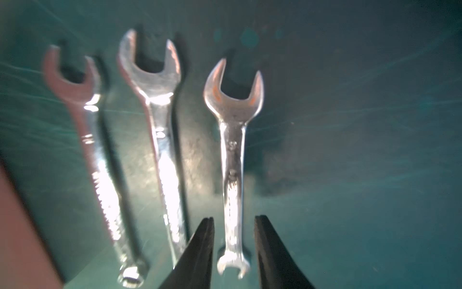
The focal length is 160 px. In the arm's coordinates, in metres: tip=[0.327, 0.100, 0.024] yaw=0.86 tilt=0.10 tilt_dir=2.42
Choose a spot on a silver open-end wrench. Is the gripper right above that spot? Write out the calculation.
Silver open-end wrench: at (153, 86)
Spot straight below the gripper: (230, 217)
Gap right in the image ≈ -0.038 m
Gap up in the image ≈ 0.075 m
Image right, in the arm's axes = (cos(yaw), sin(yaw)) = (cos(0.86), sin(0.86)) = (0.652, 0.758)
Image up, in the arm's axes = (-sin(yaw), cos(yaw)) = (-0.758, 0.652)
Move = gap right × image right + gap up × image up = -0.038 × (0.652, 0.758) + 0.075 × (-0.758, 0.652) = (-0.082, 0.020) m
New position = tip + move = (0.327, 0.100) + (-0.082, 0.020) = (0.245, 0.120) m
Length of the move = √((-0.082)² + 0.020²) = 0.084 m
Lined up (within 0.02 m)? 0.084 ≥ 0.02, so no
